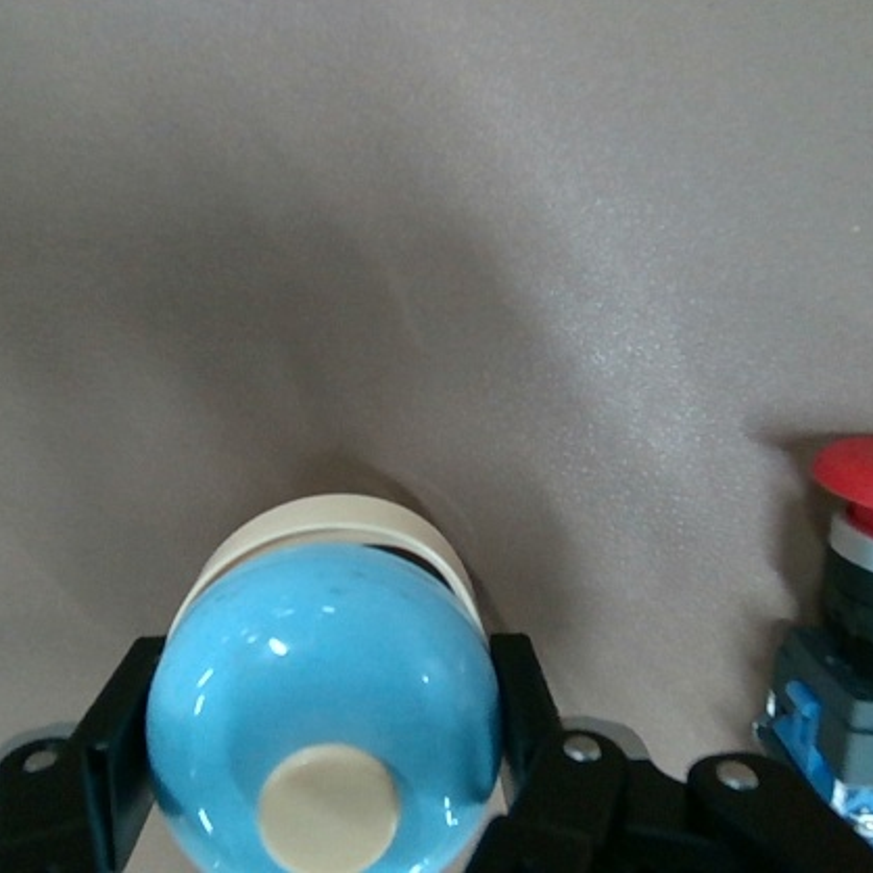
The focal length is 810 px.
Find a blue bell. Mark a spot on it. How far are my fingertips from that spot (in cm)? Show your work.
Where the fingertips would meet: pixel (331, 669), depth ~ 16.4 cm
Blue bell: pixel (322, 677), depth ~ 11.7 cm
Forward = object depth - fingertip depth = 11.7 - 16.4 = -4.7 cm
Right of the fingertips ~ 0.2 cm
Down from the fingertips ~ -1.6 cm
Total distance = sqrt(forward**2 + right**2 + down**2) = sqrt((-4.7)**2 + 0.2**2 + (-1.6)**2) = 5.0 cm
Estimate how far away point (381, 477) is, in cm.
15.9
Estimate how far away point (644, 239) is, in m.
0.151
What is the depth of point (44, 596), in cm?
16.5
